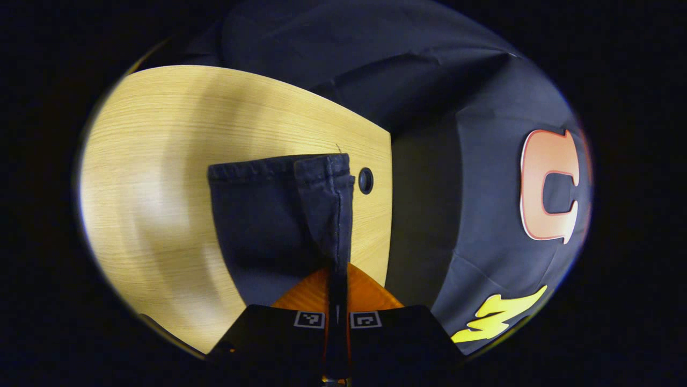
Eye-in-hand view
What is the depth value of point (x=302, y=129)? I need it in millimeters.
203 mm

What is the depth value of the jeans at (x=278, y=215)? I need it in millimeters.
146 mm

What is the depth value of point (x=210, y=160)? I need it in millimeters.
117 mm

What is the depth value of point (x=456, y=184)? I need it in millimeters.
296 mm

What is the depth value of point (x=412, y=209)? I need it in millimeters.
395 mm

